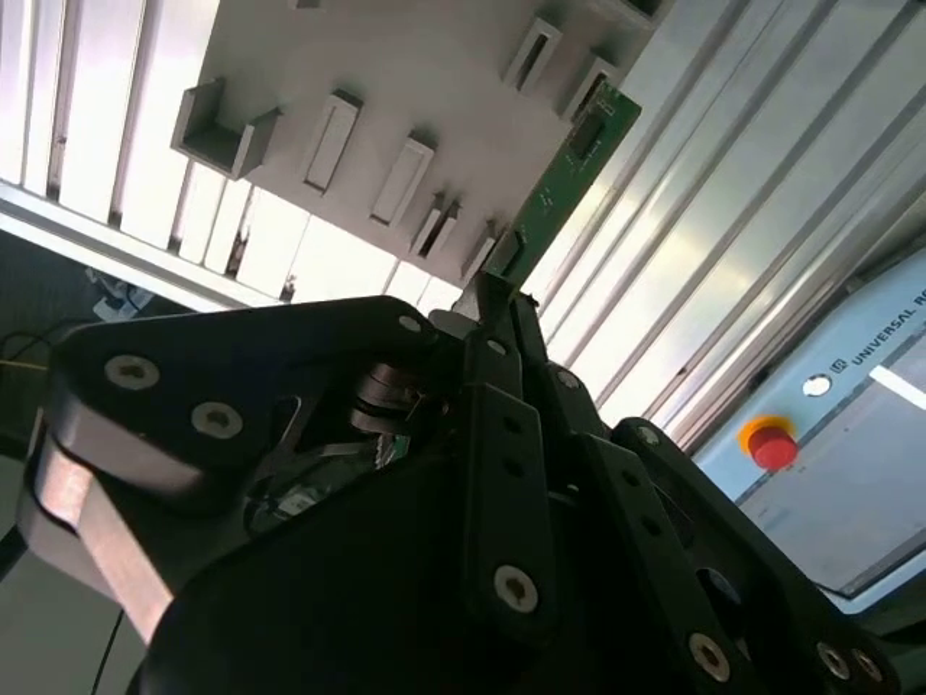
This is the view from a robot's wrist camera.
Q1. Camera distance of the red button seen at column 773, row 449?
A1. 38 cm

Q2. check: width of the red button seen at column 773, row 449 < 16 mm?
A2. no

